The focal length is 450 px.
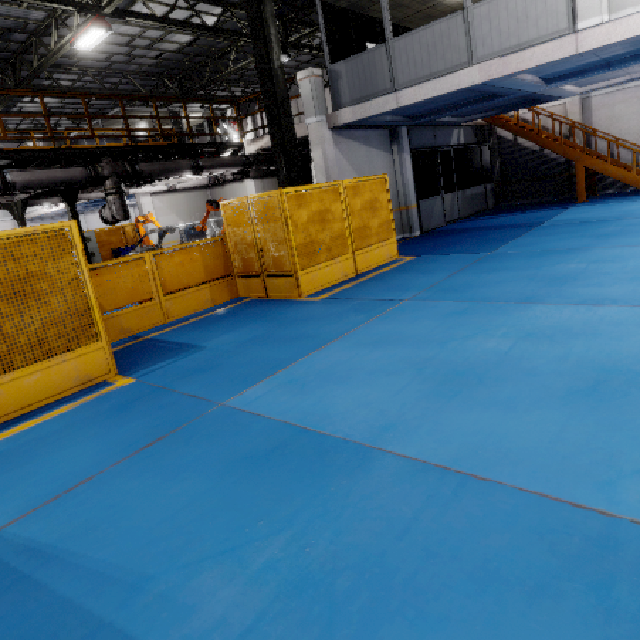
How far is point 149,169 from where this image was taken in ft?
39.0

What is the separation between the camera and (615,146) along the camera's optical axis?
59.4ft

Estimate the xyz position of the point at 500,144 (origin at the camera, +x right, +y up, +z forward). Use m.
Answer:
(8.45, 8.34, 20.76)

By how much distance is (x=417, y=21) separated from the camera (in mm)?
14701

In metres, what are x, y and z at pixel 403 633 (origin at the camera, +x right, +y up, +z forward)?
(0.38, -1.42, 2.21)

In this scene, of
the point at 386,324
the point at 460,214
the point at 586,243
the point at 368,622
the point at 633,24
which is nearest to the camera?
the point at 368,622

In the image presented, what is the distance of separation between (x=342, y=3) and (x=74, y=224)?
34.7ft

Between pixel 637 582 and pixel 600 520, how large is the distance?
41cm

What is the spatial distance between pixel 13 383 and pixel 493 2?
436 inches

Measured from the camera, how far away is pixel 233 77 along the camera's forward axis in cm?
2431

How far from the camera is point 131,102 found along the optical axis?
1000 inches

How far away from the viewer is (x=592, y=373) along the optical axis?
4.23 m

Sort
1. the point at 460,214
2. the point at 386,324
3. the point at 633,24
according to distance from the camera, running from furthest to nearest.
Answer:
the point at 460,214
the point at 633,24
the point at 386,324

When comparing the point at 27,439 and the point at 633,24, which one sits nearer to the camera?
the point at 27,439

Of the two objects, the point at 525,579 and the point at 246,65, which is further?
the point at 246,65

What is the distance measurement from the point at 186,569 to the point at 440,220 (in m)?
16.5

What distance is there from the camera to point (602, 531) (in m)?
2.56

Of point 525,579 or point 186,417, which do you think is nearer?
point 525,579

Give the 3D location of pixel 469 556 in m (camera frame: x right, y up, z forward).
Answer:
(0.80, -1.25, 2.55)

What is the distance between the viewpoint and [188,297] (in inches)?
382

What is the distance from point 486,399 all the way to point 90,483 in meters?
3.47

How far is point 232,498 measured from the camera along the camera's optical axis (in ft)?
11.1

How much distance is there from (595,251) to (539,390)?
245 inches
